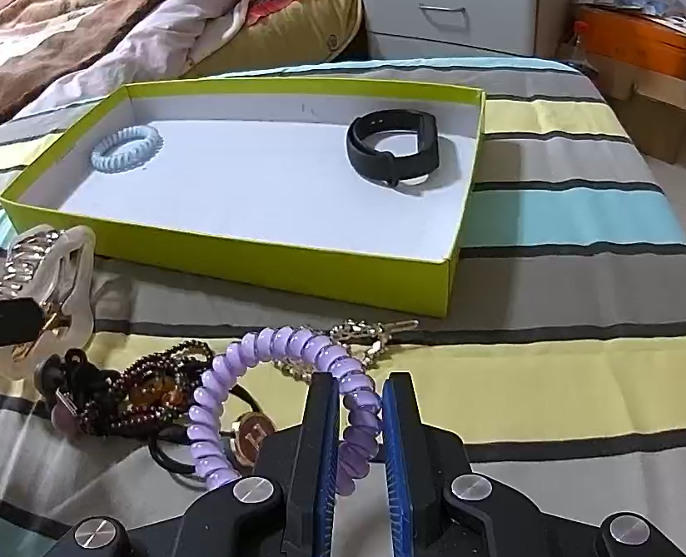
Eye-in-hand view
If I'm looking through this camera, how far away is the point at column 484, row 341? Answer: 8.0 in or so.
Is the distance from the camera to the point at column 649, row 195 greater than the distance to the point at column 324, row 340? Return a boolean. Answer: True
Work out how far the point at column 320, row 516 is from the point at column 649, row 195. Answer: approx 10.4 in
